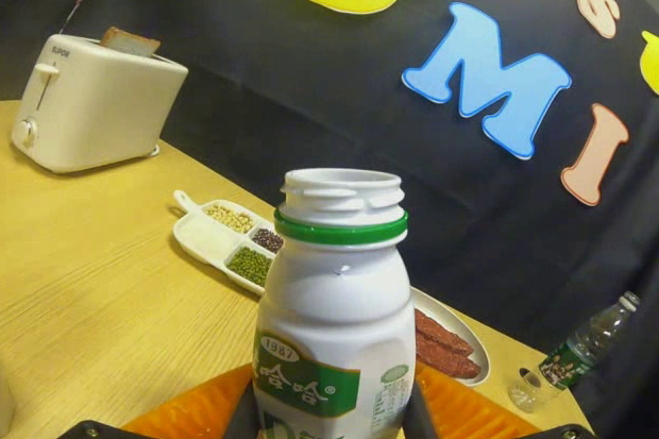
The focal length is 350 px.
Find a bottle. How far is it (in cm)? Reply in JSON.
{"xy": [336, 307], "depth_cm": 9.2}
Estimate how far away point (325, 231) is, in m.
0.091
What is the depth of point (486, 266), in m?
0.778
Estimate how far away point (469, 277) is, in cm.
79.0
